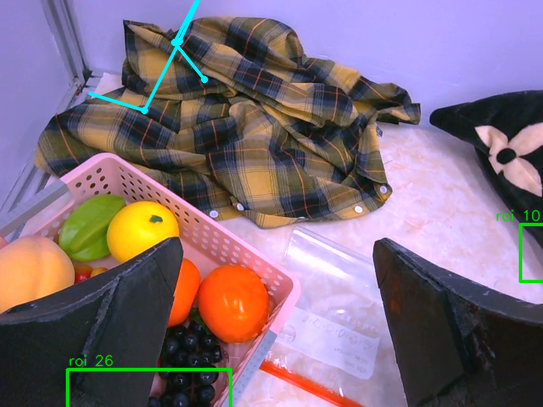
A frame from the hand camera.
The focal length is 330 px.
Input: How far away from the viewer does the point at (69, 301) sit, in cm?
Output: 8.0 centimeters.
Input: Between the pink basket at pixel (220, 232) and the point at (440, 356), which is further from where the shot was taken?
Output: The pink basket at pixel (220, 232).
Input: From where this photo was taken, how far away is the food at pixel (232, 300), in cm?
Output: 34.5 centimeters.
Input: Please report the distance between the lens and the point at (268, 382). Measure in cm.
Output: 37.4 centimeters.
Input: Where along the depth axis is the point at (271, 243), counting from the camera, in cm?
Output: 47.5 centimeters.
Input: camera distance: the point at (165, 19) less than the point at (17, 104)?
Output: No.
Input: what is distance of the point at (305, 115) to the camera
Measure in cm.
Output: 52.4 centimeters.
